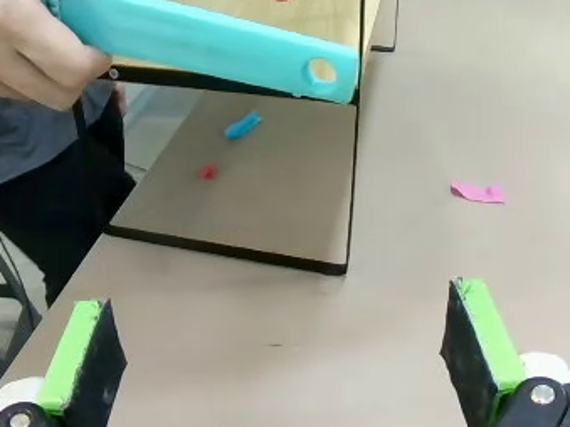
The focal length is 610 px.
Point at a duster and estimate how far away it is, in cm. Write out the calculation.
Position in the image: (202, 46)
Opposite edges: (176, 69), (192, 7)
Apparent size = √((192 − 176)² + (69 − 7)²) = 64 px
Physical size ≈ 2.8 cm
Distance from the camera = focal length × physical size / apparent size = 610 × 2.8 / 64 = 26.7 cm
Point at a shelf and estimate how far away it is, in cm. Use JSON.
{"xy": [335, 4], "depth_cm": 47.5}
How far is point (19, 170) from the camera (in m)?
0.63
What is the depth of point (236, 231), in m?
0.50
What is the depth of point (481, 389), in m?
0.10
